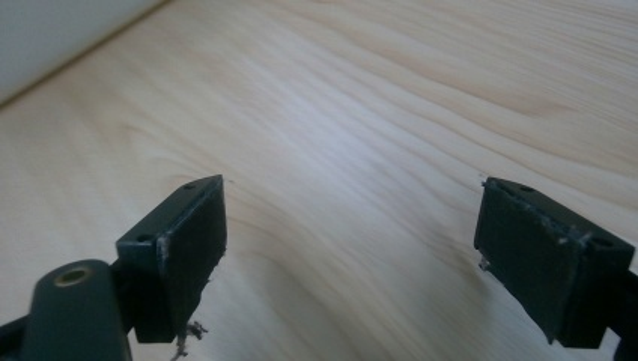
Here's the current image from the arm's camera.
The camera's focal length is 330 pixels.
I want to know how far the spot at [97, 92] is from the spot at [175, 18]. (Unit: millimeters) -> about 67 millimeters
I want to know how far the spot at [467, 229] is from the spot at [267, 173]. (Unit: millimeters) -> about 80 millimeters
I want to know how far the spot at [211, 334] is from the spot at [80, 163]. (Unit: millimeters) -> about 109 millimeters
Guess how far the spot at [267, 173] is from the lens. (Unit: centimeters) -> about 14 centimeters
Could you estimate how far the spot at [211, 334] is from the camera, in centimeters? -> about 11 centimeters
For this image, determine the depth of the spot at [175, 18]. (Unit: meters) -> about 0.20 meters
